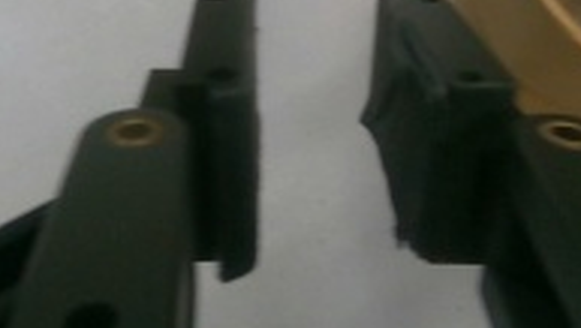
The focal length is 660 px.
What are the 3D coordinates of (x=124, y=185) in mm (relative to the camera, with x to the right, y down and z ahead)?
(-18, 2, 72)

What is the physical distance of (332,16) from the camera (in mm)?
180

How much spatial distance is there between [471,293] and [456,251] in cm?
7.4

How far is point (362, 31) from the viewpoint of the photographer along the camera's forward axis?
7.04 inches

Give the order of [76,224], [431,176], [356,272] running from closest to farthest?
[76,224], [431,176], [356,272]

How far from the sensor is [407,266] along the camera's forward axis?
163mm

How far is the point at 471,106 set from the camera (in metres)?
0.084

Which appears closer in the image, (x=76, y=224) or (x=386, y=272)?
(x=76, y=224)

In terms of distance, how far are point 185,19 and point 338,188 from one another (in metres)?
0.062

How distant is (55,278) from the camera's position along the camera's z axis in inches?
2.39

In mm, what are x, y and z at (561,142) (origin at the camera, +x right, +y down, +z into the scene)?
(33, -3, 80)

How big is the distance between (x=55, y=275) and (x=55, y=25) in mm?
131

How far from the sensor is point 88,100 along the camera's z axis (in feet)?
0.558

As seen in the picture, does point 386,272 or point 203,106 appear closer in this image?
point 203,106

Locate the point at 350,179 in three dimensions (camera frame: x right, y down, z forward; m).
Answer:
(0.015, 0.003, 0.168)

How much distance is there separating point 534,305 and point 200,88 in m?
0.049

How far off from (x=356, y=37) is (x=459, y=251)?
9.7cm

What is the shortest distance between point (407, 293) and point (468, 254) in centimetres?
7.0

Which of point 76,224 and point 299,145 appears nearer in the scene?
point 76,224

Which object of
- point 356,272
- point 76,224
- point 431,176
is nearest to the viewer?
point 76,224

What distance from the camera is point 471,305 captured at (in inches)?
6.37

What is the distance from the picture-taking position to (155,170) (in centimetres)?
7.5

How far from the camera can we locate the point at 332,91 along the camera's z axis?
0.174 meters
